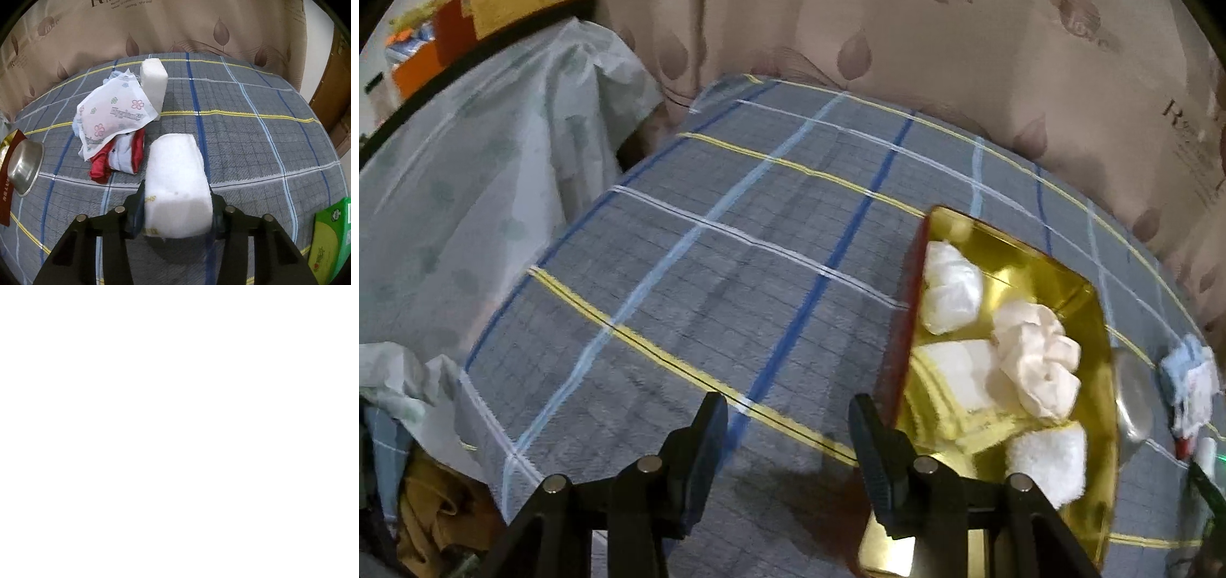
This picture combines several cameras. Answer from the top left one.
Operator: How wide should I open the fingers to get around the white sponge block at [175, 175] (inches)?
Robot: Approx. 1.9 in.
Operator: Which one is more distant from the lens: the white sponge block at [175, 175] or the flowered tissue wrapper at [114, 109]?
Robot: The flowered tissue wrapper.
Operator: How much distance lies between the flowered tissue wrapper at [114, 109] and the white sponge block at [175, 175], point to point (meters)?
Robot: Approx. 0.090 m.
